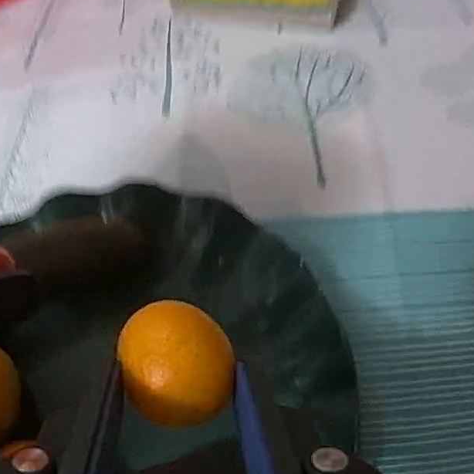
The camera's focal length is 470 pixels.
**Question:** What would you say the width of the yellow orange at pixel (177,362) is?
(A) 5.3 centimeters
(B) 1.6 centimeters
(C) 2.9 centimeters
**Answer:** C

**Question:** Estimate the distance from the camera to the yellow orange at pixel (177,362).
(A) 11.3 centimeters
(B) 1.5 centimeters
(C) 3.0 centimeters
(D) 5.8 centimeters
**Answer:** A

**Question:** If you measured straight from the green plate at pixel (215,261) to the yellow orange at pixel (177,362) with a ruler, what would you get?
(A) 23.4 centimeters
(B) 5.5 centimeters
(C) 11.4 centimeters
**Answer:** C

**Question:** What's the depth to the green plate at pixel (215,261)?
(A) 11.5 centimeters
(B) 22.3 centimeters
**Answer:** B

